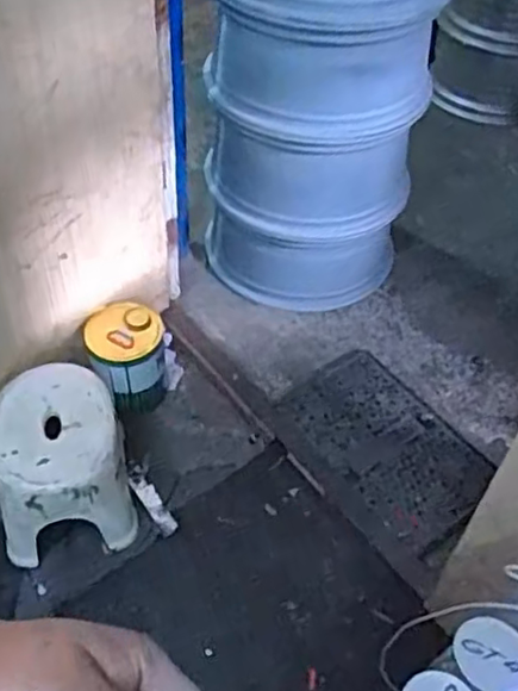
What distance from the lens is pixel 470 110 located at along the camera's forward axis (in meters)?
2.487

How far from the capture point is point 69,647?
0.282m

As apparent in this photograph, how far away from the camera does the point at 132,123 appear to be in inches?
52.40

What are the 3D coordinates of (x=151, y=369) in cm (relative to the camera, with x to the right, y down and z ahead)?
(-22.4, 5.0, 155.6)

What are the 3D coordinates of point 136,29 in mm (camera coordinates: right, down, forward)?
(-208, -537, 1229)

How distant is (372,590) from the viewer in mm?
1398

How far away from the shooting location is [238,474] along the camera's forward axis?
1.573m

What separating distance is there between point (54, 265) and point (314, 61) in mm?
662

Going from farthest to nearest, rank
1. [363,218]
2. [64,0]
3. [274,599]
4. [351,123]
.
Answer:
1. [363,218]
2. [351,123]
3. [274,599]
4. [64,0]

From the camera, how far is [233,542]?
1485 millimetres

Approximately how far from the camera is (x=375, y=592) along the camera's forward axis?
4.568 feet

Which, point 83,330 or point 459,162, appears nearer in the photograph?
point 83,330

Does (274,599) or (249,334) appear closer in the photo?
(274,599)

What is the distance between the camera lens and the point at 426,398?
1.712 metres

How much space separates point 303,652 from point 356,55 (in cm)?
112.7

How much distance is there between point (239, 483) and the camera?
1559 millimetres

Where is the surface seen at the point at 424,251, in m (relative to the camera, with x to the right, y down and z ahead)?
(0.448, -0.255, 2.037)

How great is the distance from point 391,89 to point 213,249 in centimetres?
67.8

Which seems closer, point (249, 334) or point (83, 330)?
point (83, 330)

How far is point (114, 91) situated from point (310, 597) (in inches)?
38.54

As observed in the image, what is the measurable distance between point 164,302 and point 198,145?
0.773m

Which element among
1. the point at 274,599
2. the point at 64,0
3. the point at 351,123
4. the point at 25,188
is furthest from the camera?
the point at 351,123

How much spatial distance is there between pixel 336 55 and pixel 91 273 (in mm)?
658
